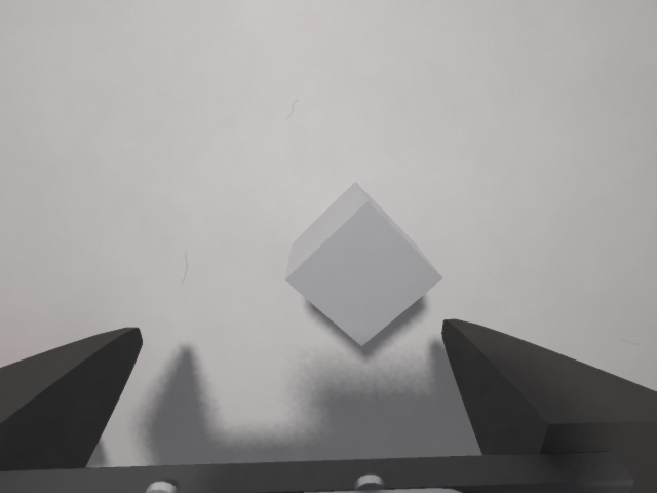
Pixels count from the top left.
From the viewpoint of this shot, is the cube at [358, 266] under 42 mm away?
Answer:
No
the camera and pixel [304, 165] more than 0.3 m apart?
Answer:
No
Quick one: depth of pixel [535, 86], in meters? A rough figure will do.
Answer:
0.12 m
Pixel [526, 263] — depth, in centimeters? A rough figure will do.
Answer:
14 cm
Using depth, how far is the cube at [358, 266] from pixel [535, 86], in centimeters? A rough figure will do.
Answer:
9 cm
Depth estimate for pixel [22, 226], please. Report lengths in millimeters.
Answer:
128 mm
